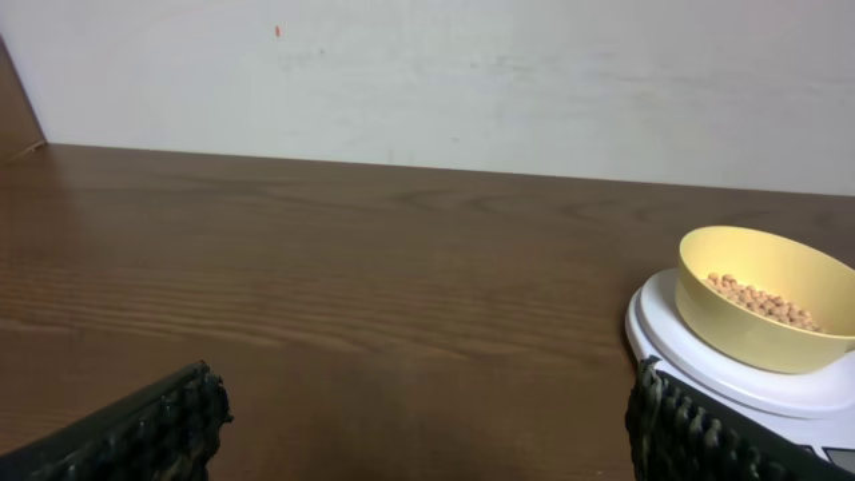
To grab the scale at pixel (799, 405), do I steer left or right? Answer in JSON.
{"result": "right"}
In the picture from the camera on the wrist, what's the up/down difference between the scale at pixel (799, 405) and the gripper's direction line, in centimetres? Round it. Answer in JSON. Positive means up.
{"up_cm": -13}
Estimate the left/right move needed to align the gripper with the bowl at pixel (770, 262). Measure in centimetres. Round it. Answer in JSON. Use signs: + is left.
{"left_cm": -26}
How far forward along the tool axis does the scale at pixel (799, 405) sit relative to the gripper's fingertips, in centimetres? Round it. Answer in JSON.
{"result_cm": 12}
